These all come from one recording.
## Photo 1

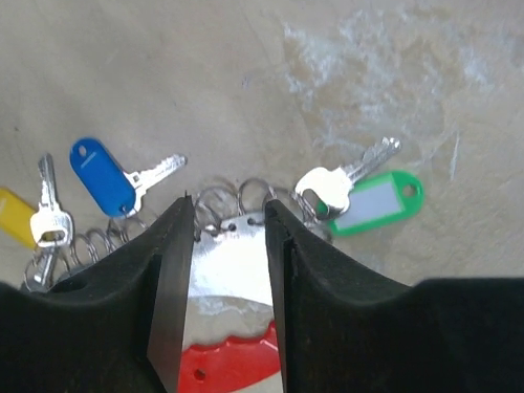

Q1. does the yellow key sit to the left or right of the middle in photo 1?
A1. left

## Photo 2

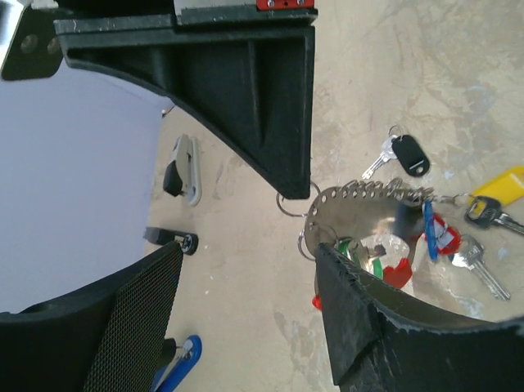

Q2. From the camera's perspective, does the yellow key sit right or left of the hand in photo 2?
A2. right

